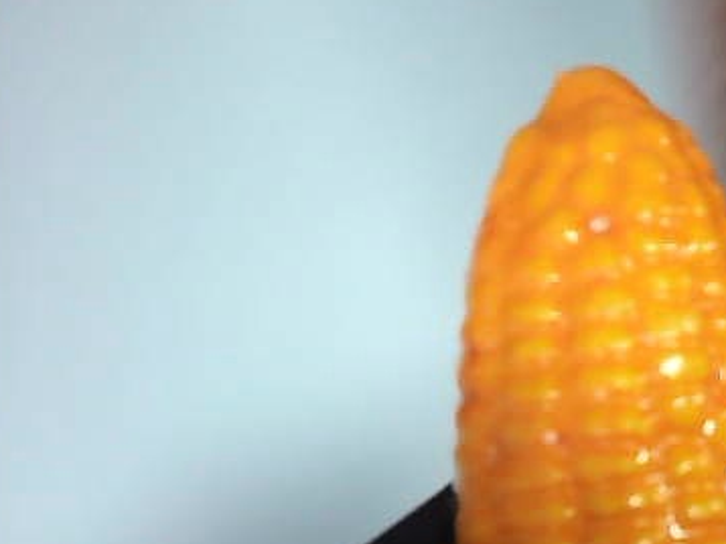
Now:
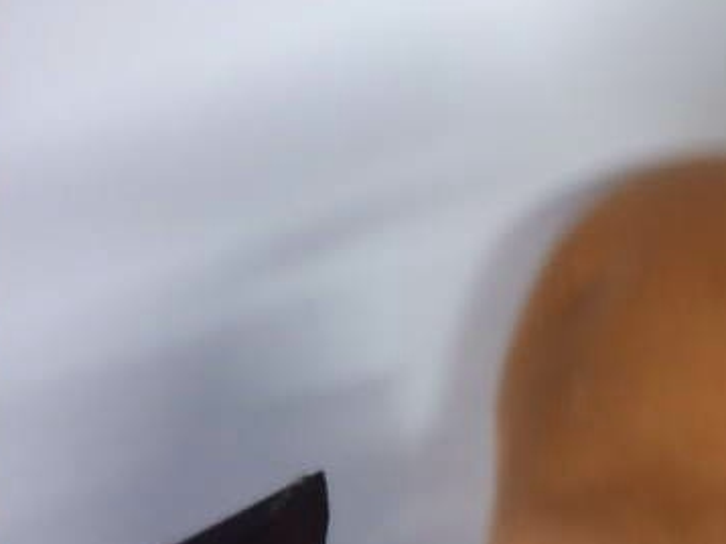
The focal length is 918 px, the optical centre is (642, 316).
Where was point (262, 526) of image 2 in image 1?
on the gripper
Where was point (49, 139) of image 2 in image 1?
[269, 265]
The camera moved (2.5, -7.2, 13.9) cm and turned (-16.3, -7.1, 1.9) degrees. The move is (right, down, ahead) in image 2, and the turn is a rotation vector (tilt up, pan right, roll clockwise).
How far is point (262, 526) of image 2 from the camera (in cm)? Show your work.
In image 1: it moves with the camera, so can't triangulate
Depth ≈ 10.3 cm
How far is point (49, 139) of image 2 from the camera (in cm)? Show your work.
In image 1: (269, 265)
Lens distortion: small
With the camera's turn undone = (269, 265) rotated by (16.3, 7.1, -1.9) degrees = (374, 10)
Disparity in x = 374 − 49 = 325 px
Pixels from centre = 374 − 642 = -268 px
Depth = (focal length × move right − pixels from centre × move ahead) ÷ disparity = (918 × 2.5 − (-268) × 13.9) ÷ 325 = (2295 − (-3725.2)) ÷ 325 = 6020.2 ÷ 325 = 18.5 cm
